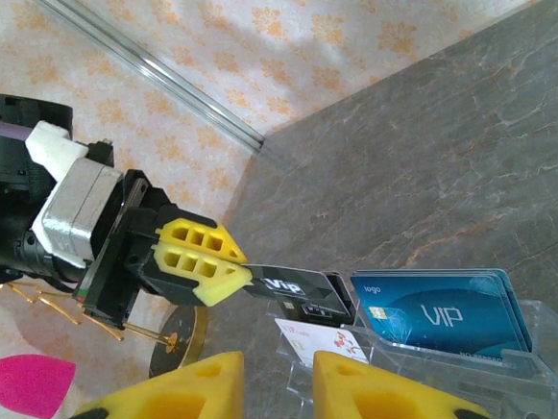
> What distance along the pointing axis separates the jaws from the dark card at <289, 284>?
About 138 millimeters.
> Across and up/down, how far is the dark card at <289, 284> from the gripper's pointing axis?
Right 7 millimeters, then down 70 millimeters.
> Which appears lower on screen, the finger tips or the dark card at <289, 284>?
The finger tips.
